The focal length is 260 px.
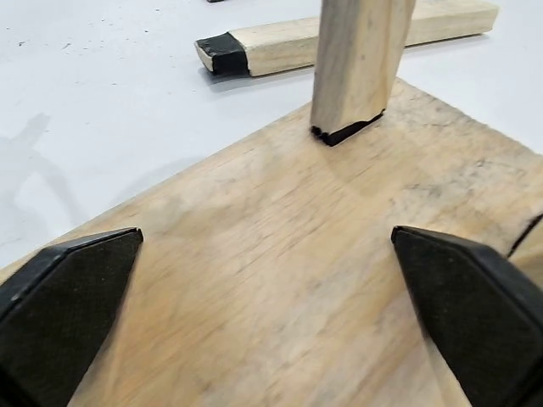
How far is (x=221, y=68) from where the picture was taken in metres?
0.17

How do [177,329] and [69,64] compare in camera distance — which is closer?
[177,329]

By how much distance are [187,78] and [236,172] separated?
115 mm

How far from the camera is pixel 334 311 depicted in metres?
0.09

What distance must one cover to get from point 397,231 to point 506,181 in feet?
0.23

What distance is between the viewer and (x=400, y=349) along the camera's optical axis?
8.4 centimetres

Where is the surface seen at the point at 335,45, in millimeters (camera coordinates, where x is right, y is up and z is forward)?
(27, 71, 105)

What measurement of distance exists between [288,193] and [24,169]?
150 mm

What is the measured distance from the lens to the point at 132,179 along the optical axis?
0.14 m

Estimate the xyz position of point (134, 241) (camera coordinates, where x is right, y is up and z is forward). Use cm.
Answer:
(-4.8, -0.8, 9.2)

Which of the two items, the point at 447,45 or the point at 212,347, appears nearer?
the point at 212,347

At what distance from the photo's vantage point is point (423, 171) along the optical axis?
0.389 feet

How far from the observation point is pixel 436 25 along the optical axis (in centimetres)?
20.3

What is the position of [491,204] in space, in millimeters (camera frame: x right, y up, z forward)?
(93, 6, 108)

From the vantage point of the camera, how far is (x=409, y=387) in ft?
0.26

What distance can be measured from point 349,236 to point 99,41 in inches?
10.36

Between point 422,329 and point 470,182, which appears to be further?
point 470,182

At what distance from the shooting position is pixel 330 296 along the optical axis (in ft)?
0.30

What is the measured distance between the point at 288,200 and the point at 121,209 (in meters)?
0.07

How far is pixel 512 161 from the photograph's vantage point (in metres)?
0.12

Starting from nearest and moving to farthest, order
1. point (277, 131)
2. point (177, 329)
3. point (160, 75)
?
point (177, 329) → point (277, 131) → point (160, 75)

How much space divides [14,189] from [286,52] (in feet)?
0.60

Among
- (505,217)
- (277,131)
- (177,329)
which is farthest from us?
(277,131)
